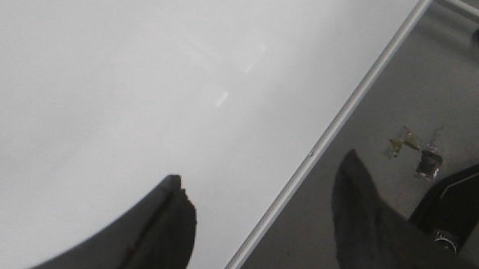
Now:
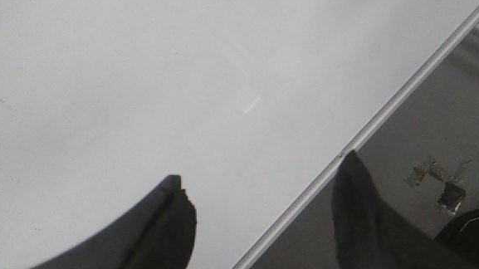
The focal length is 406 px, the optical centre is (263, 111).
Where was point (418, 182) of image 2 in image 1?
[396, 153]
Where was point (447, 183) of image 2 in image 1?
[423, 151]
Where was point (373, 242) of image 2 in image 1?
on the gripper
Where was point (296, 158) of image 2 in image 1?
[268, 166]
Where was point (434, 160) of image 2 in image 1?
[409, 131]
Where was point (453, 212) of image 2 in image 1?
[432, 179]
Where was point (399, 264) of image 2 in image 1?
on the gripper
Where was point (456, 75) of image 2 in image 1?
[421, 44]
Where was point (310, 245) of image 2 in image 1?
[299, 230]
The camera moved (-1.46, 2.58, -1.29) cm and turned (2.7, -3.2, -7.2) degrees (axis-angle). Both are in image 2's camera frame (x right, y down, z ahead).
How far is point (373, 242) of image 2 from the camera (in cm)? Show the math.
Same point in image 1: it moves with the camera, so can't triangulate
Depth ≈ 9.1 cm
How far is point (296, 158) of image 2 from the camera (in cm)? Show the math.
Same point in image 1: (268, 166)
Lens distortion: small
Without the rotation = (268, 166) rotated by (-2.7, 3.2, 7.2) degrees = (283, 187)
Parallax in y = 187 - 158 = 29 px
Pixels from centre = 187 - 111 = 76 px
Depth = (focal length * move down - pixels from centre * move ahead) / parallax = (406 * 2.58 - 76 * (-1.29)) / 29 = (1047.48 - (-98.04)) / 29 = 1145.52 / 29 = 39.5 cm
